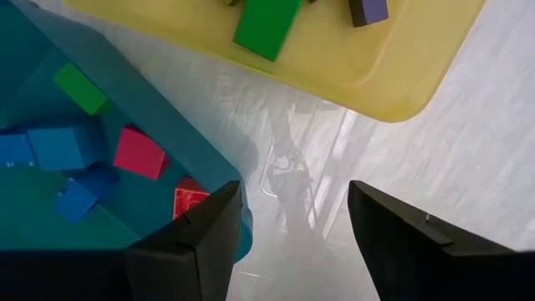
Query: how far is the green block off the gripper line vertically in the hand cam
In millimeters, please. No need to be exact. Answer in JSON. Positive means up.
Result: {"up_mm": 71}
Query: Left or right: which way must the jaws travel to line up with the green block? Answer in JSON.
Result: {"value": "left"}
Query: How deep is the green block relative to the fingertips, in the gripper's pointing direction in millimeters? No need to be exact. Answer in JSON.
Result: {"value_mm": 89}
